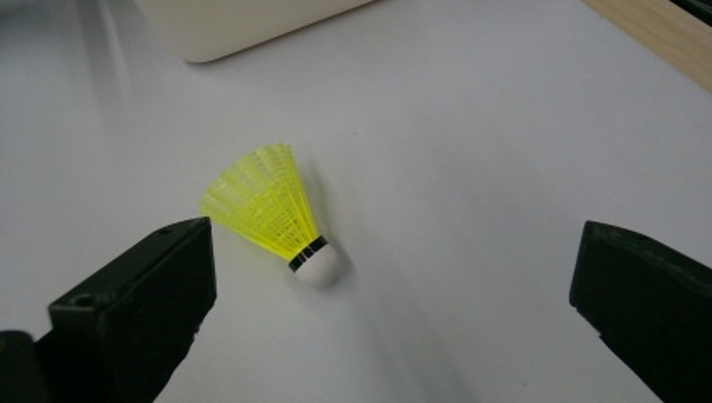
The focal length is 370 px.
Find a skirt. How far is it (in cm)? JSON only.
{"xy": [261, 205], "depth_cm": 19.7}
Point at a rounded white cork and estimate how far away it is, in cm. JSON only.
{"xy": [318, 262], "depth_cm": 20.3}
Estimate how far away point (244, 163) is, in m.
0.194
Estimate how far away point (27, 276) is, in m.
0.237
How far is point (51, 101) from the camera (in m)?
0.308
